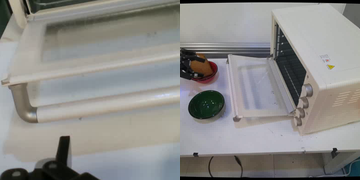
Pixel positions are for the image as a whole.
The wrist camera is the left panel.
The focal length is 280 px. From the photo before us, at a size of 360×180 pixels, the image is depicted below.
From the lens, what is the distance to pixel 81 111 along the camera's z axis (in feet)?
1.01

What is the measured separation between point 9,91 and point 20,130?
0.278 feet

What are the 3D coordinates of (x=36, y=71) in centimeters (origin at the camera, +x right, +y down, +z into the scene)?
(-5.8, -2.0, 30.1)

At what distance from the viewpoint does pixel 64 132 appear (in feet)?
1.28

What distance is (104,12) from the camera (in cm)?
49.8

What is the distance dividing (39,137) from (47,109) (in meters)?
0.09

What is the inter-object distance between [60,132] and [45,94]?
0.08 metres

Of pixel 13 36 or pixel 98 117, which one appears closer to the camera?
pixel 98 117

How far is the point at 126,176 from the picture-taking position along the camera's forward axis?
336 millimetres

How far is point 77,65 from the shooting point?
0.981 ft

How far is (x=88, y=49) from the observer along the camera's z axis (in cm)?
48.8

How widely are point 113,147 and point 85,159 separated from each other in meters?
0.04

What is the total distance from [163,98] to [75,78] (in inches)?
7.36

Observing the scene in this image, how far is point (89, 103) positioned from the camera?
12.15 inches

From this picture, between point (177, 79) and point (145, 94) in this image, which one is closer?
point (145, 94)

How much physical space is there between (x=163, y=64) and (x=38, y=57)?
0.710 feet

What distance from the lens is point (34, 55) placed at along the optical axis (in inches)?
13.54

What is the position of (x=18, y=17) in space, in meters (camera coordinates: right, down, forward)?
(-0.128, -0.130, 0.499)

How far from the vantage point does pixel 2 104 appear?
0.44 metres

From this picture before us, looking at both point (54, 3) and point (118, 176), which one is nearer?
point (118, 176)

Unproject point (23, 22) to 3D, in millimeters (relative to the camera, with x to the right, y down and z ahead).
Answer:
(-119, -122, 504)
